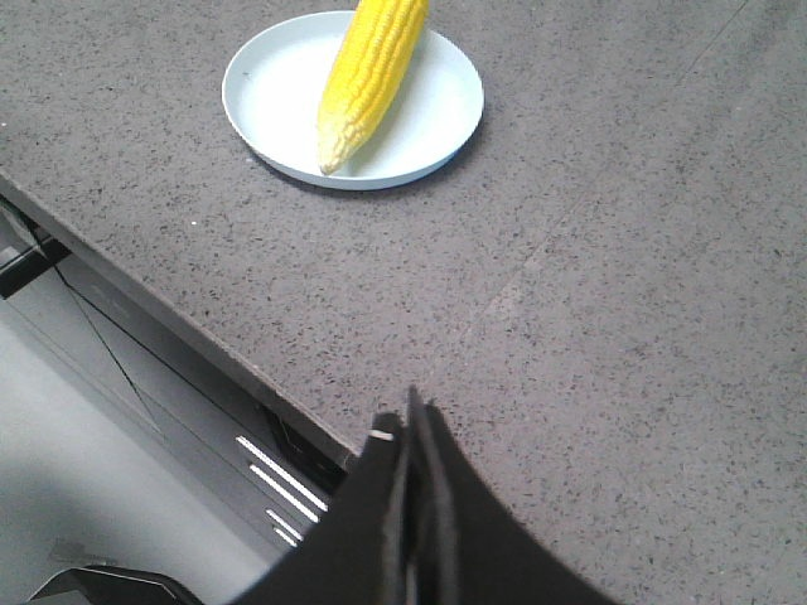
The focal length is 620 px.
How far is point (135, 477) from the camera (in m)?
1.099
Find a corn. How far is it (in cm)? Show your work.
Position in the image: (371, 63)
Edge pixels: (332, 70), (395, 95)
Span in the image = sqrt((395 - 332)^2 + (95 - 70)^2) = 68 px
Actual span ≈ 4.5 cm
Depth = focal length * actual span / span in the image = 620 * 4.5 / 68 = 41.0 cm
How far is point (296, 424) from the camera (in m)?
0.345
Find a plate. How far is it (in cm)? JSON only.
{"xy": [272, 85], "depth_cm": 46.6}
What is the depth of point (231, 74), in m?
0.447
